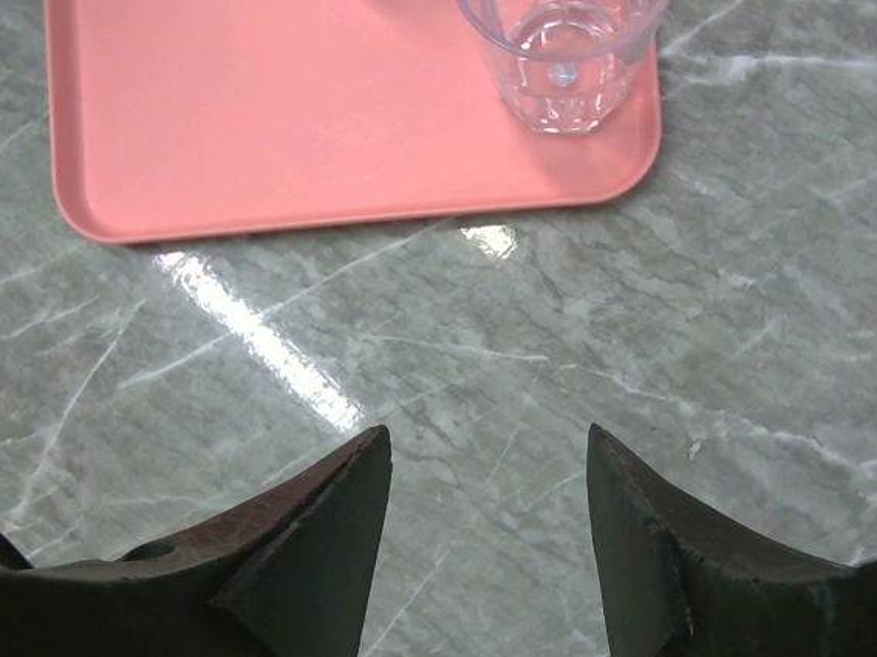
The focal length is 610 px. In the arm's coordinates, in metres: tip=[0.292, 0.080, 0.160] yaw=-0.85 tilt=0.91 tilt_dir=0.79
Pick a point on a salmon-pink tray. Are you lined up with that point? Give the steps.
Salmon-pink tray: at (211, 116)
Where the gripper would land, going straight down: (525, 416)
Error right in the picture: about -0.162 m
Error up in the picture: about 0.155 m
Picture right, in the arm's axes = (cos(yaw), sin(yaw)) = (cos(-0.85), sin(-0.85)) = (0.660, -0.751)
Picture up, in the arm's axes = (-sin(yaw), cos(yaw)) = (0.751, 0.660)
Move = error right * picture right + error up * picture up = -0.162 * (0.660, -0.751) + 0.155 * (0.751, 0.660) = (0.009, 0.224) m
New position = tip + move = (0.292, 0.080) + (0.009, 0.224) = (0.301, 0.304) m
Distance to move = sqrt(0.009^2 + 0.224^2) = 0.224 m
Lined up (within 0.02 m)? 0.224 >= 0.02, so no
